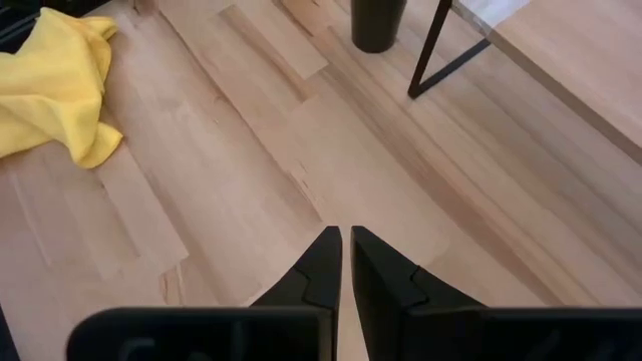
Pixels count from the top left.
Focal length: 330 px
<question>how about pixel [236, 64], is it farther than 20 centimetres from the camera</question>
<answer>Yes</answer>
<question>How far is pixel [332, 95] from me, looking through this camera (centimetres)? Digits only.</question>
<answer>41.9</answer>
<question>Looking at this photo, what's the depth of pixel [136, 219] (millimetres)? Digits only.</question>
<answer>377</answer>
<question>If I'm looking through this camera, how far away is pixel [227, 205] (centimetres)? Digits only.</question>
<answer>37.7</answer>
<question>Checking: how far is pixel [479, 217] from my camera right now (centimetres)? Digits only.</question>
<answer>35.7</answer>
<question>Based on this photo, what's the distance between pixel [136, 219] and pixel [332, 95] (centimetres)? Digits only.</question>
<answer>28.1</answer>
